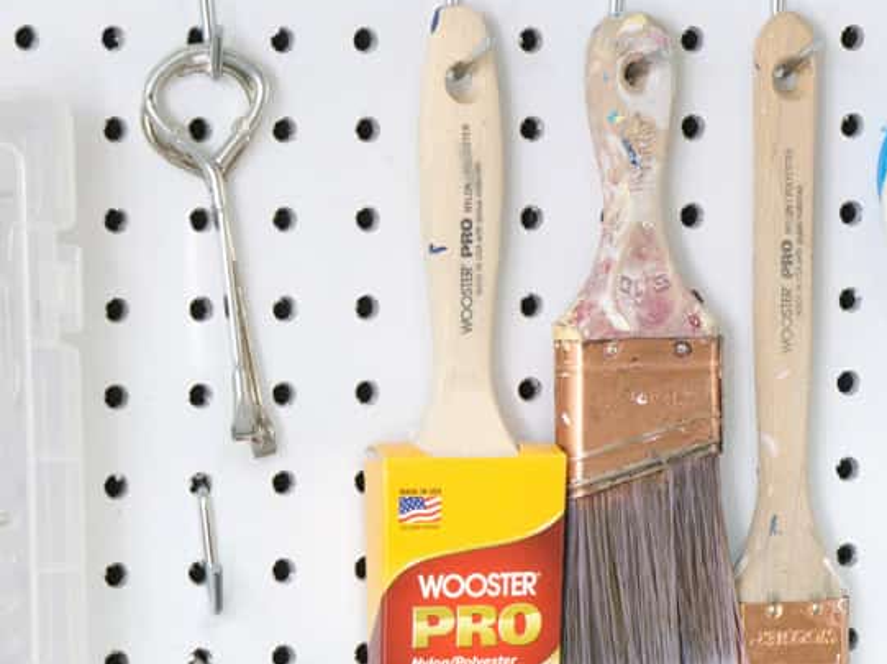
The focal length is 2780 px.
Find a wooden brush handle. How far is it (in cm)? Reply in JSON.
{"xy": [782, 323], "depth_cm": 78.1}
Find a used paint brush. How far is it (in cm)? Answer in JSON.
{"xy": [789, 558], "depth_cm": 78.4}
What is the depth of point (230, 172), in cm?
76.7
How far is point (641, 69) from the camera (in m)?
0.777
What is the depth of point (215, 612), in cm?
76.9
